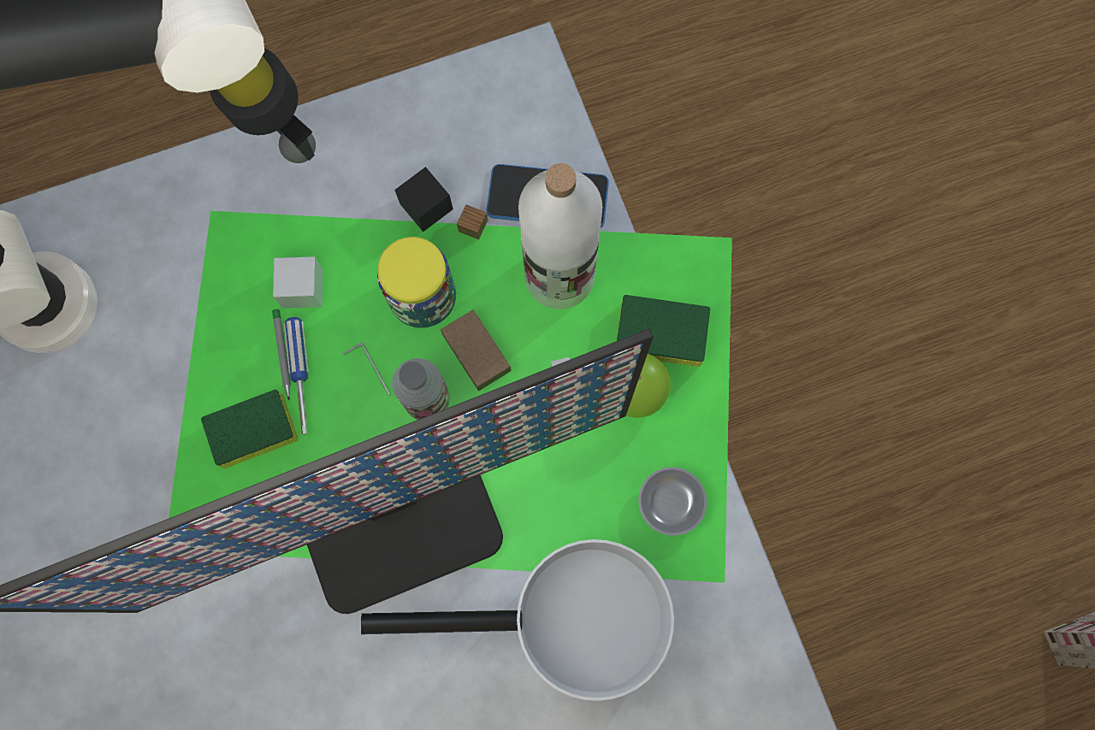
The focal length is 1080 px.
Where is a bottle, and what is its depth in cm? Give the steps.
Pixel: (559, 235)
Opposite edges: (521, 236), (599, 236)
Size in the image = 599 - 521 = 78 px
True size ≈ 8.2 cm
Distance = focal length · true size / size in the image = 1080 · 8.2 / 78 = 113.5 cm
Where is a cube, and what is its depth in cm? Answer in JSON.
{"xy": [472, 221], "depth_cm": 134.0}
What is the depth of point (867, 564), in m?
2.086
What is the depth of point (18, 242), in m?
1.202
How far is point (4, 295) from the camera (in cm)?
117.0
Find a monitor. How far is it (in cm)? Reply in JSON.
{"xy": [353, 498], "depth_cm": 102.2}
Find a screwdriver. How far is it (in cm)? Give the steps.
Pixel: (298, 363)
Opposite edges: (292, 317), (305, 434)
Size in the image = √((305 - 292)² + (434 - 317)²) = 118 px
True size ≈ 14.6 cm
Distance = focal length · true size / size in the image = 1080 · 14.6 / 118 = 133.6 cm
